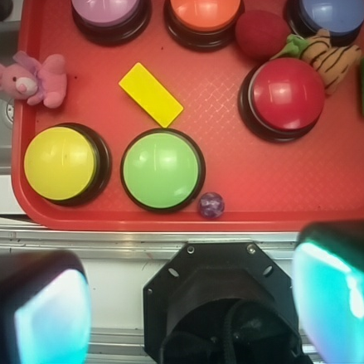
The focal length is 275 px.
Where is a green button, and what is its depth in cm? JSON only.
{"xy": [161, 169], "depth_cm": 25.3}
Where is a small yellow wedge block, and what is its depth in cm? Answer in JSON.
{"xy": [151, 94], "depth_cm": 27.6}
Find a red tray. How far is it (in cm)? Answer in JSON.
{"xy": [340, 190], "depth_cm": 28.7}
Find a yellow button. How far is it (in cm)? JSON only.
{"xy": [61, 163], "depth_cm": 25.5}
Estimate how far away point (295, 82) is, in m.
0.254
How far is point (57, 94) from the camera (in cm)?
27.4
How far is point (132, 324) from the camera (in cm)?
28.2
